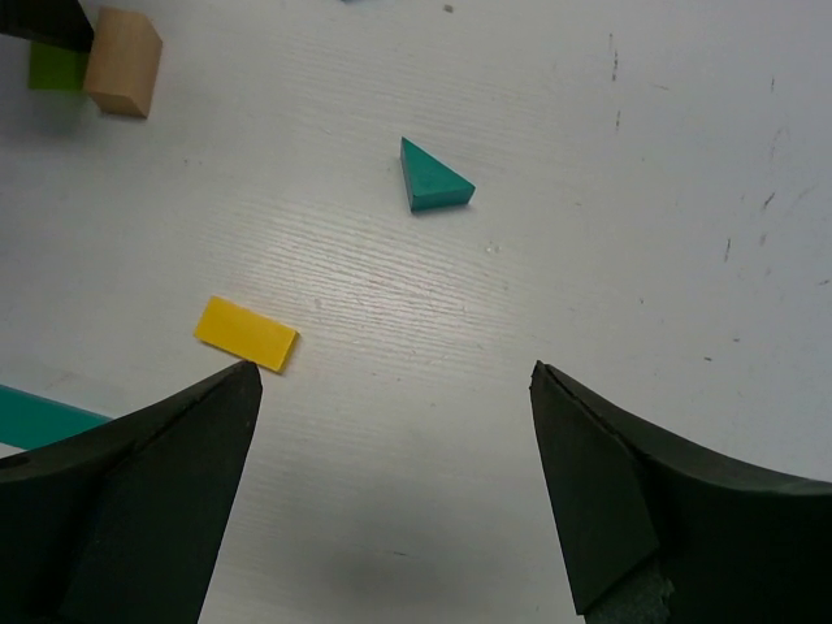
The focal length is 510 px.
Q: To reach the yellow block near (229, 328) from the image centre, should the gripper move towards or away from the image's left edge?
A. towards B. away from
A: A.
Q: From the camera's spot, on which side of the green block near (434, 185) should I tell someone to look for the teal block near (33, 421), left or right?
A. left B. right
A: A.
Q: Is the list [the green block near (434, 185), the tan block near (125, 55)] already sorted by image x from largest to smallest, with x growing rightward?
A. no B. yes
A: B.
Q: A point one quarter of the way from the yellow block near (229, 328) toward the teal block near (33, 421) lies on which side of the yellow block near (229, 328), left or right?
A. left B. right
A: A.
